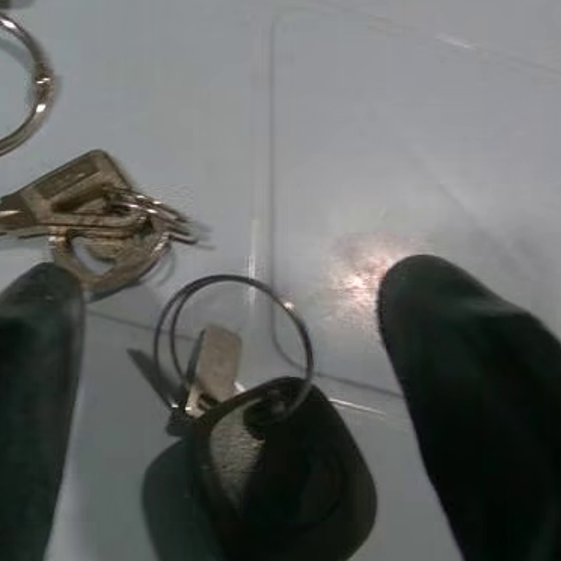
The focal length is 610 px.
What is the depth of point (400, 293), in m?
0.10
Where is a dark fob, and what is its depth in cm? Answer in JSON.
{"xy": [285, 493], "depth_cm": 9.9}
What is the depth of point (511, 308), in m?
0.08
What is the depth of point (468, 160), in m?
0.15
